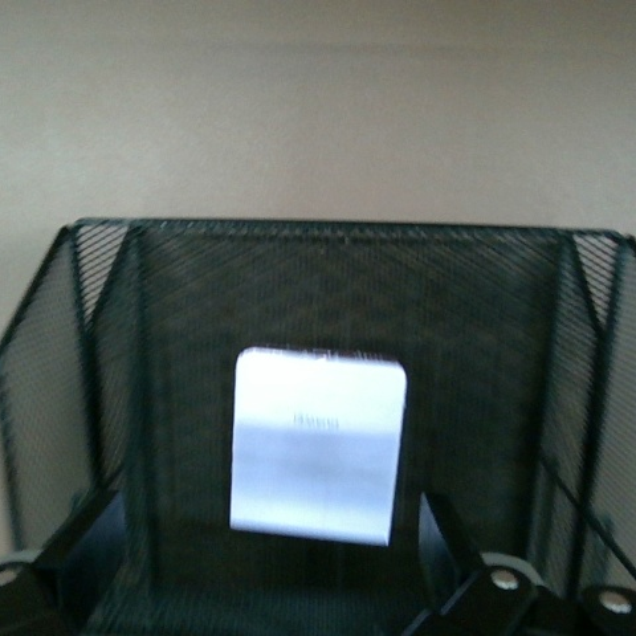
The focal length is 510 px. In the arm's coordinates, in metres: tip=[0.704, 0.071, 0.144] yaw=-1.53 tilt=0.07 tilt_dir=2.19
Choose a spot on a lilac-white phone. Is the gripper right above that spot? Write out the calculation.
Lilac-white phone: pixel (317, 444)
Where the gripper would land: (293, 432)
Offset right in the image ≈ 0.011 m
Offset up in the image ≈ -0.006 m
Image right, in the arm's axes = (cos(yaw), sin(yaw)) = (cos(-1.53), sin(-1.53)) = (0.041, -0.999)
Image up, in the arm's axes = (-sin(yaw), cos(yaw)) = (0.999, 0.041)
Move = offset right · image right + offset up · image up = 0.011 · (0.041, -0.999) + (-0.006) · (0.999, 0.041) = (-0.006, -0.011) m
Goal = tip + move = (0.704, 0.071) + (-0.006, -0.011) = (0.698, 0.060) m
Length of the move = √((-0.006)² + (-0.011)²) = 0.013 m
Lined up (within 0.02 m)? 0.013 < 0.02, so yes
